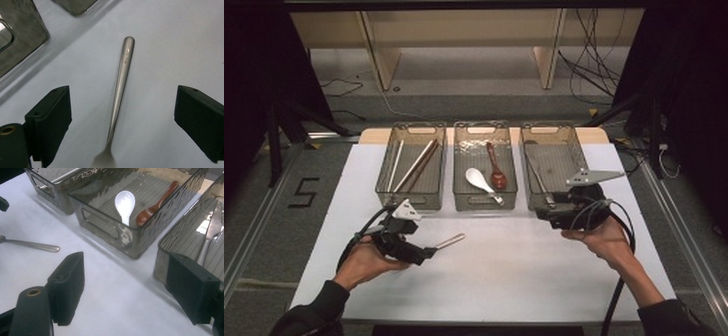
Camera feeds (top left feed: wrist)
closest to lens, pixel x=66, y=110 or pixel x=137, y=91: pixel x=66, y=110
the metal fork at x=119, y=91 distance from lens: 16.4 cm
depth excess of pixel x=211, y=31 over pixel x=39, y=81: 3.2 cm
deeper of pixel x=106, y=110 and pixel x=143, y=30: pixel x=143, y=30
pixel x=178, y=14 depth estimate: 20.3 cm
